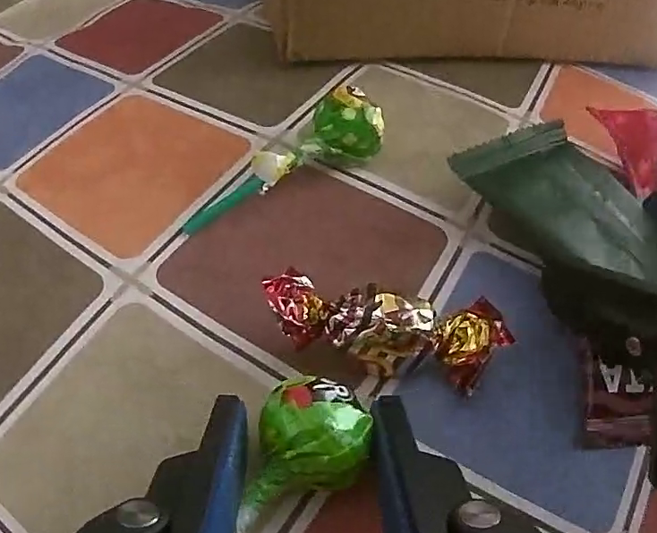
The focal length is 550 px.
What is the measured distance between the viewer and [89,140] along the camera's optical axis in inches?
7.60

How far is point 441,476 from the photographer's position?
8.9 cm

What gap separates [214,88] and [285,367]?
13.1 centimetres

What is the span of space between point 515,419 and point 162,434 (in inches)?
3.47

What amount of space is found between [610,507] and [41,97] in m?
0.259

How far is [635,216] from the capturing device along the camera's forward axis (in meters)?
0.154

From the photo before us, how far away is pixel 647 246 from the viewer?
5.75 inches

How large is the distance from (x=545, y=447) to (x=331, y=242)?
0.280ft

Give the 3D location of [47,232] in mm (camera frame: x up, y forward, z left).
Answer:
(11, 163, 91)

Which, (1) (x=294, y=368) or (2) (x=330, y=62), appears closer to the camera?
(1) (x=294, y=368)

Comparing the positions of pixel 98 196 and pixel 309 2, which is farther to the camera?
pixel 309 2

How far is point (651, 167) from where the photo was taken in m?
0.171

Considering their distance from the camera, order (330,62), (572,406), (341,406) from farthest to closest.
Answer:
(330,62) > (572,406) > (341,406)

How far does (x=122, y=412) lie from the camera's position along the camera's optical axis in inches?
5.02

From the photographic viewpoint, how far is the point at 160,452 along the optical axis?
0.122 m

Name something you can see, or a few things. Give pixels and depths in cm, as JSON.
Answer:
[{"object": "green lollipop", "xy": [315, 444], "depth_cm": 10.6}]

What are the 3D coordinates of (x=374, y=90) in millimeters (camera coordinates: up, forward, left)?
(73, 219, -19)

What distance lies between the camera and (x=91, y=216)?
16.8 centimetres
